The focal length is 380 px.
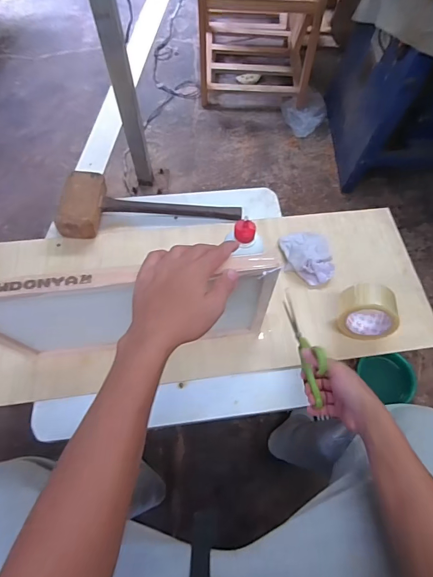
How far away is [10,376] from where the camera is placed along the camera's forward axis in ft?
2.26

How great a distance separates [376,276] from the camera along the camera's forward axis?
0.78m

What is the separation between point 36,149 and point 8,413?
110.1 cm

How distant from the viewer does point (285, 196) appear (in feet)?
4.79

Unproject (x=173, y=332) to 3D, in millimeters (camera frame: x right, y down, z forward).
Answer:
(-40, 42, 369)

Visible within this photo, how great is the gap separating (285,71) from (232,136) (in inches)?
20.85

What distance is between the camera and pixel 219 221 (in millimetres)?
822

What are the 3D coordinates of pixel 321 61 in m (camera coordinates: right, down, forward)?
(0.589, -1.278, 2.026)

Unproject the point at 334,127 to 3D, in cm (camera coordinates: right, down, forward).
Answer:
(51.5, -70.1, 157.6)

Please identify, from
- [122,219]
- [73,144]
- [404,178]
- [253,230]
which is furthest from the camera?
[73,144]

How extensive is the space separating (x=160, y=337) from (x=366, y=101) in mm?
1301

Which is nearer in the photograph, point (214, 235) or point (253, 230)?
point (253, 230)

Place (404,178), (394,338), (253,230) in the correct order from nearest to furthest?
(253,230)
(394,338)
(404,178)

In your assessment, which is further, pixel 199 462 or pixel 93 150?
pixel 93 150

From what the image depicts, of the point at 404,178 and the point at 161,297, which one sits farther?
the point at 404,178

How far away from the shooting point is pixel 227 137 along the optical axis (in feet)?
5.36

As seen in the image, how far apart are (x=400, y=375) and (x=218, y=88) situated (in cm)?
144.6

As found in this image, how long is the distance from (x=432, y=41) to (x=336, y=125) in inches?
24.48

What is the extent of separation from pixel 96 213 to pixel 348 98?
1150mm

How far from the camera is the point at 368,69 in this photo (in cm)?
124.9

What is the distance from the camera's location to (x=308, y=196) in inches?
57.36

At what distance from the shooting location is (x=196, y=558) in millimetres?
485

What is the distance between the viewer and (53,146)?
1627 millimetres
